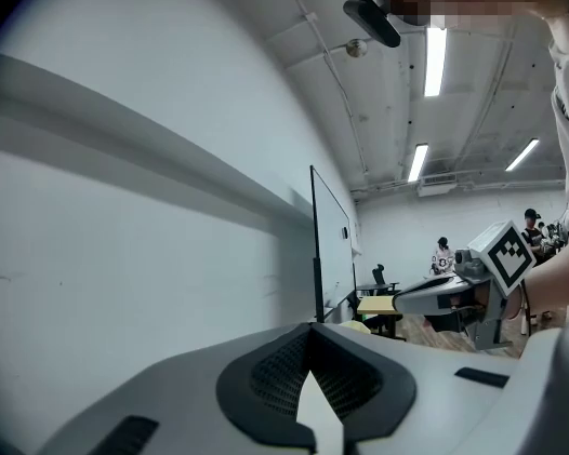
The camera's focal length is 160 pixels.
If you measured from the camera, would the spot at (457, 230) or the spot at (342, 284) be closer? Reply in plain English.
Of the spot at (457, 230) and the spot at (342, 284), the shallower in depth is the spot at (342, 284).
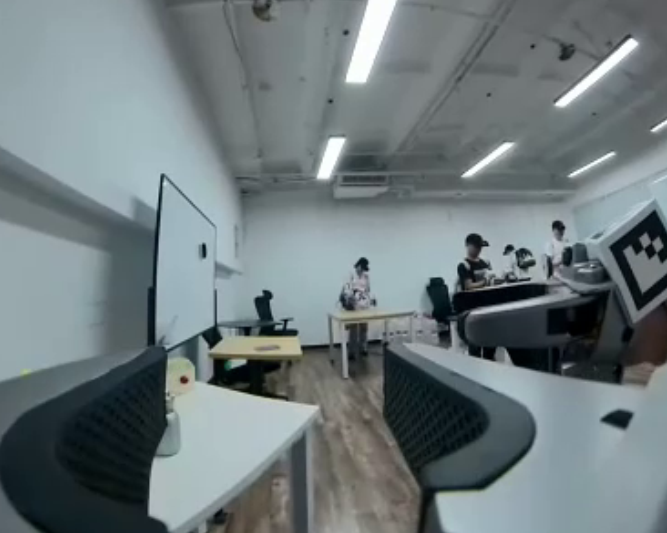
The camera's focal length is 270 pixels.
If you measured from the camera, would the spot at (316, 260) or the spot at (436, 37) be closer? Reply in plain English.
Of the spot at (316, 260) and the spot at (436, 37), the shallower in depth is the spot at (436, 37).
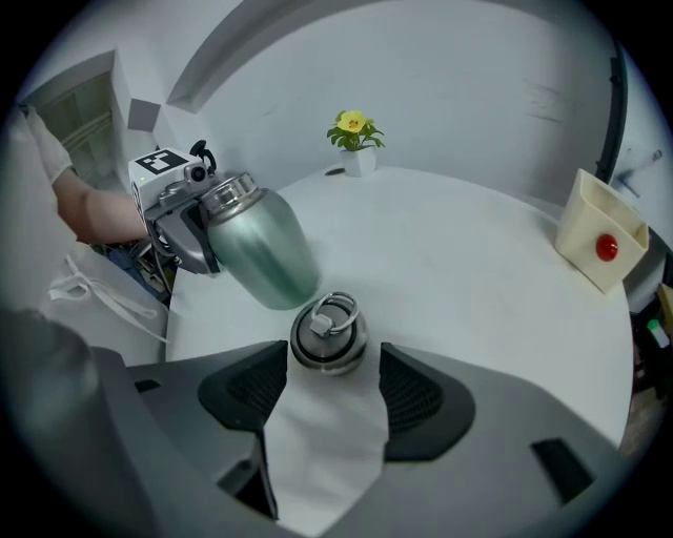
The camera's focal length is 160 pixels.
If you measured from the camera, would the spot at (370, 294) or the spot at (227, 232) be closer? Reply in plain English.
Of the spot at (370, 294) and the spot at (227, 232), the shallower in depth is the spot at (227, 232).
